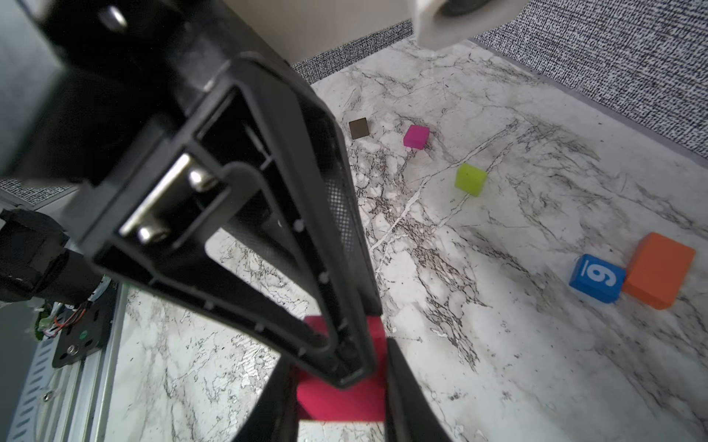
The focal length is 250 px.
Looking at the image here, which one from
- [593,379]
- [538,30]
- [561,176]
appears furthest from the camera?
[538,30]

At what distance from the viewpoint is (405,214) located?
12.65 inches

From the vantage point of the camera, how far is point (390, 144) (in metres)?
0.39

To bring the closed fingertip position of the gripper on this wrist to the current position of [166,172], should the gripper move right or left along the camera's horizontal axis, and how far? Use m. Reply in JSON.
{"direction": "left", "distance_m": 0.041}

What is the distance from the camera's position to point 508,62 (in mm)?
425

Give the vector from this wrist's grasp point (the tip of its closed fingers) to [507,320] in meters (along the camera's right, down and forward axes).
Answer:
(0.157, 0.046, 0.141)

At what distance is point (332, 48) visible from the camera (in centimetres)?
8.5

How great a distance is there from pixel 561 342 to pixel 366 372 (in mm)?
242

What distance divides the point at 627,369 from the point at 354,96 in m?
0.48

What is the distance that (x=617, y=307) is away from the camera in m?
0.22

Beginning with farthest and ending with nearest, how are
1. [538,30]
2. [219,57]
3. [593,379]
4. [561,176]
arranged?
1. [538,30]
2. [561,176]
3. [593,379]
4. [219,57]

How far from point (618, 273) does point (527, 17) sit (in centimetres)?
40.7

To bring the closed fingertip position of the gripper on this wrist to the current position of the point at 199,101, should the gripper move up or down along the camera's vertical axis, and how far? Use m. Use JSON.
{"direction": "up", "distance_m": 0.072}

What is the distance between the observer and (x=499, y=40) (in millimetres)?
468

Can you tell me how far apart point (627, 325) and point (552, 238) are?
8.5 cm

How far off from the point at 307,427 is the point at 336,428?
2.7cm

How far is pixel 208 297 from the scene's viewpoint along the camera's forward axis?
7.0 cm

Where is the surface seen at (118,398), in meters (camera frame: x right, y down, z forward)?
(-0.261, 0.203, 0.286)

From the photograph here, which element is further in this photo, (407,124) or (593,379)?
(407,124)

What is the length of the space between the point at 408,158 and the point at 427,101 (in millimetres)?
127

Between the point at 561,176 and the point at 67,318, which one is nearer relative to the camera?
the point at 561,176

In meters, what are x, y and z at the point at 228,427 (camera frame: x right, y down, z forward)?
(-0.114, 0.200, 0.244)

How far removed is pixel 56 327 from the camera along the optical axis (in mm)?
360

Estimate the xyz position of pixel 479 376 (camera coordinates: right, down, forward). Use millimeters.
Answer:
(120, 136, 219)

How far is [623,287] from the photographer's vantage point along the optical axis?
223 mm

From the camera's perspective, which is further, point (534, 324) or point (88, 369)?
point (88, 369)

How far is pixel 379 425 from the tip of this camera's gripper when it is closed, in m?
0.18
